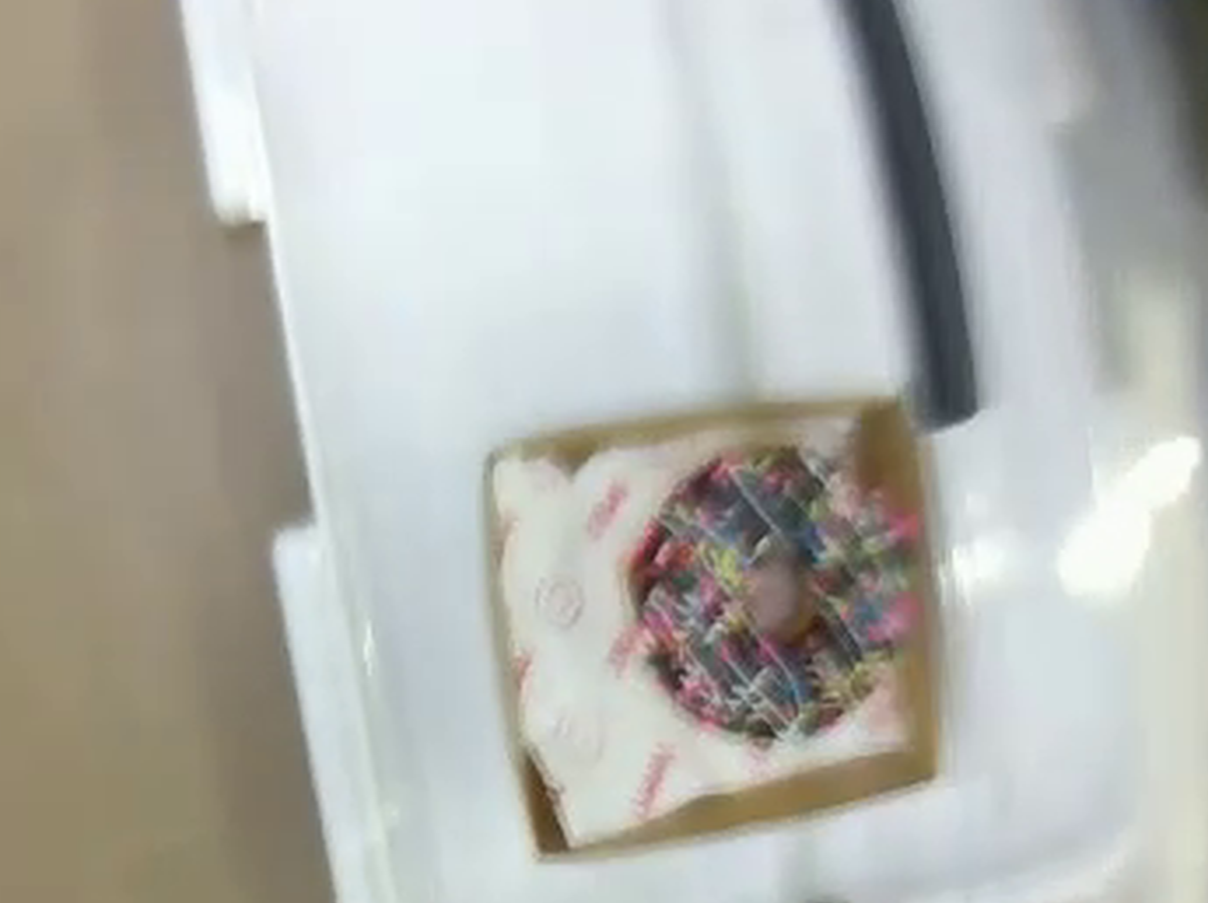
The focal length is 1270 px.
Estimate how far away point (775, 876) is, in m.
0.428
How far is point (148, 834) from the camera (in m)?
0.422
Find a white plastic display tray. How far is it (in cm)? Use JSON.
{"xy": [540, 89], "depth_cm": 39.7}
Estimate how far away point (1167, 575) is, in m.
0.427
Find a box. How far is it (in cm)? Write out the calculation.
Position in the image: (891, 463)
Edge pixels: (497, 656), (936, 588)
Span in the image = √((936 - 497)² + (656 - 588)²) = 444 px
Physical span ≈ 14.6 cm
Distance from the camera = focal length × physical span / span in the image = 1270 × 14.6 / 444 = 41.8 cm
